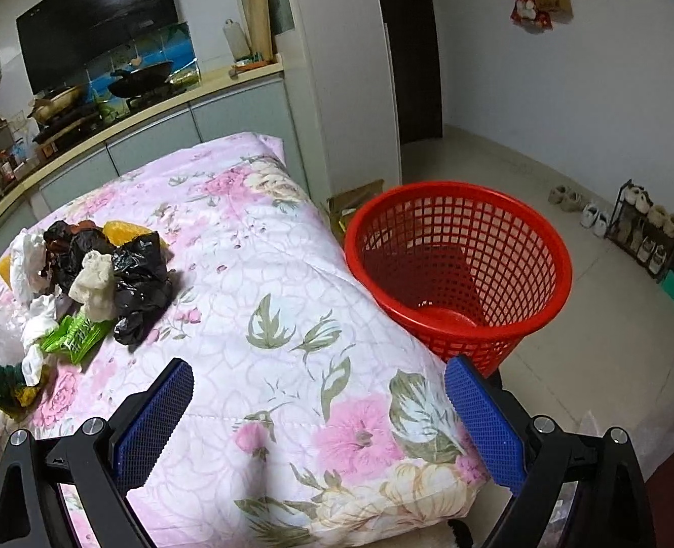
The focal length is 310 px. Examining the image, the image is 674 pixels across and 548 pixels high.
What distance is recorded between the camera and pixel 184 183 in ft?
1.276

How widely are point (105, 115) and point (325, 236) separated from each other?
1.707m

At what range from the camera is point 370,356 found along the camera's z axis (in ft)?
0.538

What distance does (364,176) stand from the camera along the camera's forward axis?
116.8 cm

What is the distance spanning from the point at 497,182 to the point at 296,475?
188.5 cm

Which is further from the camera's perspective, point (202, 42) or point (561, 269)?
point (202, 42)

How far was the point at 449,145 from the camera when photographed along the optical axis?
207.8 cm

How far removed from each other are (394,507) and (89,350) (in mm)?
246

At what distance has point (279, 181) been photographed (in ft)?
1.150

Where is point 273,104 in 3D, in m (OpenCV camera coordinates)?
(-0.244, -0.673, 1.087)

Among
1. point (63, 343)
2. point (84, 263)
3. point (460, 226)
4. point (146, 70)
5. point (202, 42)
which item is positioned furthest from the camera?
point (202, 42)

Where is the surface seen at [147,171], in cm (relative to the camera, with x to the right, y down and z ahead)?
(-35.4, -19.5, 48.6)

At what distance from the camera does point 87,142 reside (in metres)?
0.815

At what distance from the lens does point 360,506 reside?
106mm

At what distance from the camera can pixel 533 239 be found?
27.1 centimetres

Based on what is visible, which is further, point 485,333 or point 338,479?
point 485,333

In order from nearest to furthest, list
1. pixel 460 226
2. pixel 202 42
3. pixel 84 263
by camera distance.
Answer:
pixel 84 263 < pixel 460 226 < pixel 202 42

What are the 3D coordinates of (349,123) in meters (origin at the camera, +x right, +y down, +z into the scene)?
(0.049, -0.527, 1.007)

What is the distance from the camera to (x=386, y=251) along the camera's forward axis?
0.342m

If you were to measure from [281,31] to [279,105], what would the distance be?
31.7 centimetres

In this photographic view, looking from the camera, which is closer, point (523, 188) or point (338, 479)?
point (338, 479)

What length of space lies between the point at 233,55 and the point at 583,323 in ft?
6.451

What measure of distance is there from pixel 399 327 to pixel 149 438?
0.151 meters
